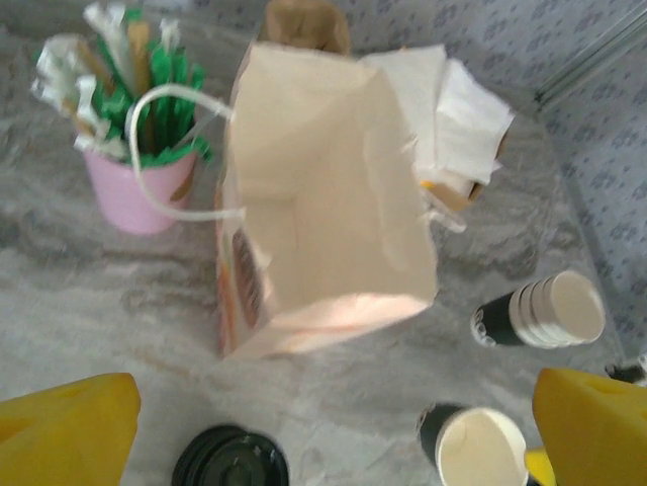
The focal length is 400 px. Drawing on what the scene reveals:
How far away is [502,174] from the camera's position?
0.759m

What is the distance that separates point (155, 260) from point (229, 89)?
0.947 ft

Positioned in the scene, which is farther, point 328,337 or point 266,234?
point 266,234

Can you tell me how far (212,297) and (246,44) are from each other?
0.418 metres

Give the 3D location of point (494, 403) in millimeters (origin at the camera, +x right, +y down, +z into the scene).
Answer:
(245, 235, 580)

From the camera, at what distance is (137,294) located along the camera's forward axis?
0.454 meters

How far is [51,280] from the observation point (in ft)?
1.398

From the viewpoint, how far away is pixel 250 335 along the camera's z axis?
296 millimetres

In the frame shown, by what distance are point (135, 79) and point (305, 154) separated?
18.1 centimetres

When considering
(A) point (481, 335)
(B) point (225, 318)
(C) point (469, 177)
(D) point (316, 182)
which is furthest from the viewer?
(C) point (469, 177)

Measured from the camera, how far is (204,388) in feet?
1.464

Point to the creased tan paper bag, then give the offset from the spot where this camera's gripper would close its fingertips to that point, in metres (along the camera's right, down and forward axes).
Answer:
[324,203], offset (-0.006, -0.081, 0.356)

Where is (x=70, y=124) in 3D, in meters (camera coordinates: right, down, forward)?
(-0.323, -0.149, 0.490)

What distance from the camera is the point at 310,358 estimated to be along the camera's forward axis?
502mm

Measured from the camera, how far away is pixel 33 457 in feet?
0.208

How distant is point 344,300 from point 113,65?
0.288 metres

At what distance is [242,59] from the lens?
24.66 inches

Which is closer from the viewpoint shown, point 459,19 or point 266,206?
point 266,206
